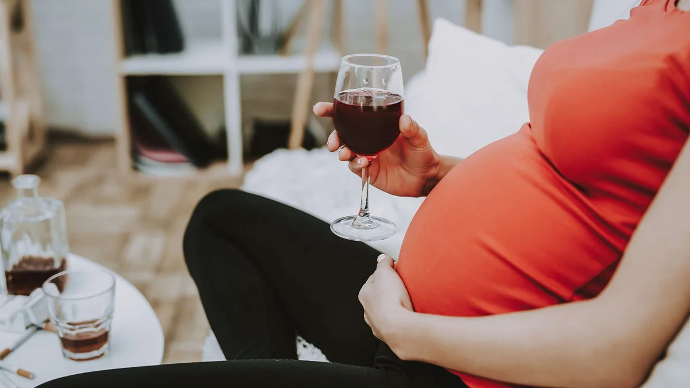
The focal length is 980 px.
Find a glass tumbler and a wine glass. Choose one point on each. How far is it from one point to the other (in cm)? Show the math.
Glass tumbler: pixel (81, 311), depth: about 102.0 cm
Wine glass: pixel (368, 128), depth: about 96.4 cm
Offset in the image plane: about 35.2 cm
Depth offset = 102.0 - 96.4 = 5.6 cm
Total distance = sqrt(offset in the image plane^2 + depth offset^2) = sqrt(35.2^2 + 5.6^2) = 35.6 cm
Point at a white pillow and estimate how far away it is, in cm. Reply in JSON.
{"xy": [473, 89], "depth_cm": 136.0}
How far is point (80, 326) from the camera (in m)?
1.002
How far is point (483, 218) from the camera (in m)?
0.907
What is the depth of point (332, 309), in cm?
106.9
